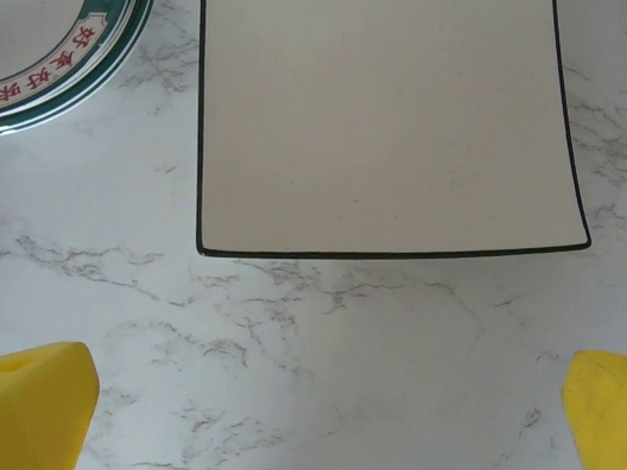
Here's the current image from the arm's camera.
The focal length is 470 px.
please estimate depth for the spot at pixel (x=33, y=36) Answer: It's roughly 24.4 cm from the lens.
Find the distance between the spot at pixel (x=610, y=114) and the camera. Answer: 30.6 cm from the camera.
What is the depth value of the spot at pixel (x=532, y=367)? Answer: 28.3 cm or so.
Please give distance of the spot at pixel (x=557, y=222) from the spot at pixel (x=420, y=259). Answer: ~8.0 cm
